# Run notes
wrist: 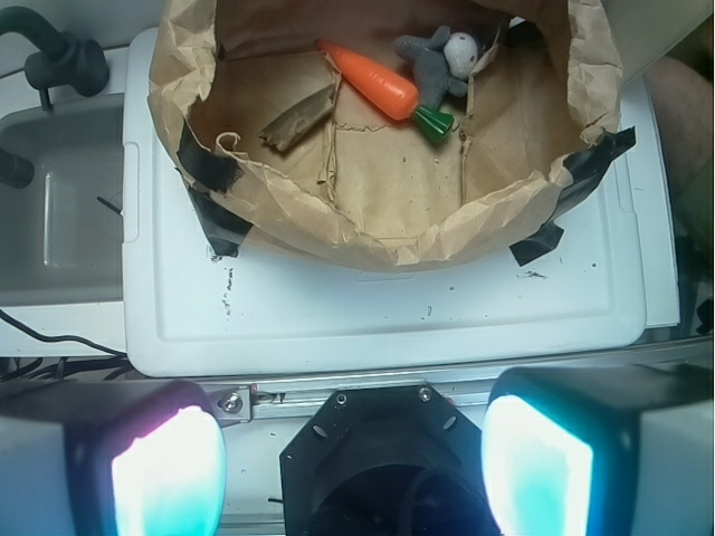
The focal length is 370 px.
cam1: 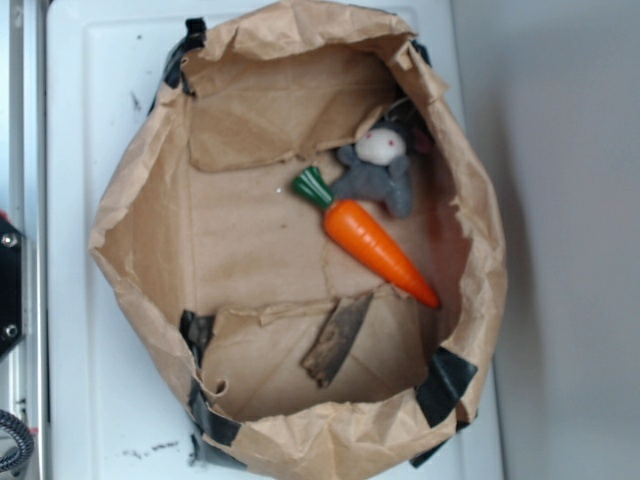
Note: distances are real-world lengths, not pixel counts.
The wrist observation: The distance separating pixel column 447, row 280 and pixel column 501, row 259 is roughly 50 mm.
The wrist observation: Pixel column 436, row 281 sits 310 mm from the camera.
